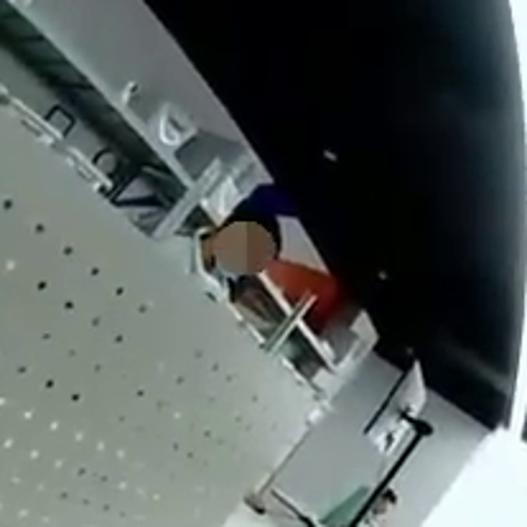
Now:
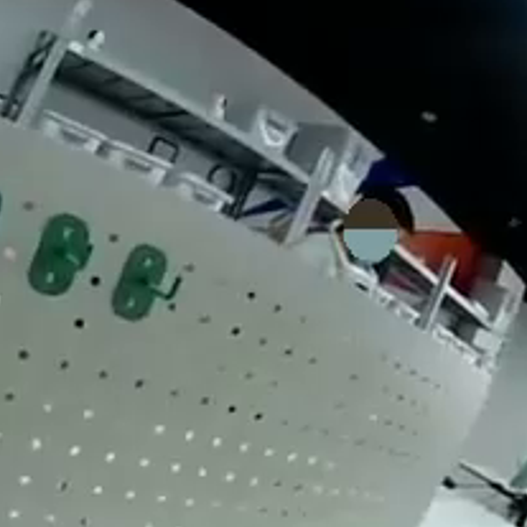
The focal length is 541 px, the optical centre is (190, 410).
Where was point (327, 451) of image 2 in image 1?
[138, 448]
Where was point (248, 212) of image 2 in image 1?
[122, 202]
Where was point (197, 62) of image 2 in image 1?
[123, 45]
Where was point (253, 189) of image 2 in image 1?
[134, 180]
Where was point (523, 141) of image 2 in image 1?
[414, 203]
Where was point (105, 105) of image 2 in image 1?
[18, 62]
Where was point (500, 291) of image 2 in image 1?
[351, 336]
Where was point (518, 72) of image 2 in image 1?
[431, 139]
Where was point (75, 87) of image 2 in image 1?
out of view
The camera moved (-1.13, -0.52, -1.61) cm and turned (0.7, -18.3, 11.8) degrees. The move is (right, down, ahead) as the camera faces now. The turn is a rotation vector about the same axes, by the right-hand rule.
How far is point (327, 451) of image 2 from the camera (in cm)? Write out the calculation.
Match in image 1: (138, 448)
Lens distortion: small
With the camera's turn undone = (138, 448) rotated by (-0.7, 18.3, -11.8) degrees = (322, 448)
Parallax in x = 322 - 327 = -5 px, too small to triangulate
Depth ≈ 44.8 cm
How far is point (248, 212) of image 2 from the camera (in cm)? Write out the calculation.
Match in image 1: (122, 202)
Lens distortion: too large to triangulate
Depth ≈ 314.8 cm
